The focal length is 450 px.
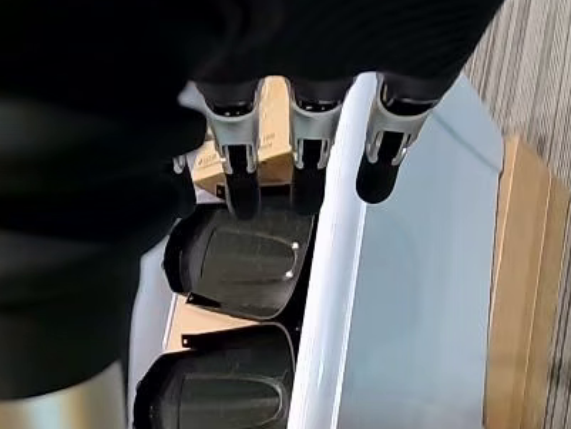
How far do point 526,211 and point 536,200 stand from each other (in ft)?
0.084

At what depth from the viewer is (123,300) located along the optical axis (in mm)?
61

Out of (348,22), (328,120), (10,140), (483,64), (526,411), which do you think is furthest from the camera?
(483,64)

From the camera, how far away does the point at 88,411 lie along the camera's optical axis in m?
0.062

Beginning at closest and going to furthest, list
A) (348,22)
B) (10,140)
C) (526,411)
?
1. (10,140)
2. (348,22)
3. (526,411)

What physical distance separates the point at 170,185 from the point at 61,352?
0.026m

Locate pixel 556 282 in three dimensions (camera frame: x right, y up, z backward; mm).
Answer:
(288, -74, -483)

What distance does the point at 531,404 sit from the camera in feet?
1.459

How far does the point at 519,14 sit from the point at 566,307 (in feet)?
1.238

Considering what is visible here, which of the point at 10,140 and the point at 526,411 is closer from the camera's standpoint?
the point at 10,140

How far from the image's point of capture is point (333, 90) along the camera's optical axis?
0.104 m

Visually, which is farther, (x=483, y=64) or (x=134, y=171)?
(x=483, y=64)

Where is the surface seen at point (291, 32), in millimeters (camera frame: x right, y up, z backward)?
(1, 26, -71)

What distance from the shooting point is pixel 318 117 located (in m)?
0.122

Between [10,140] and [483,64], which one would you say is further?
[483,64]

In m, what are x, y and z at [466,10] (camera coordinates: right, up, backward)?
(0.027, 0.030, -0.075)

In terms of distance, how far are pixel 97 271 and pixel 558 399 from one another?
54.4cm

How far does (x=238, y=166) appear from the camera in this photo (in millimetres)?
142

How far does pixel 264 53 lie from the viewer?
0.074 m

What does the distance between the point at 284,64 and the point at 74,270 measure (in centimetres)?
4.8

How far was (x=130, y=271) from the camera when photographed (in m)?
0.060

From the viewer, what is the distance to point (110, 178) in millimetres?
54

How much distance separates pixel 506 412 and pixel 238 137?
416mm
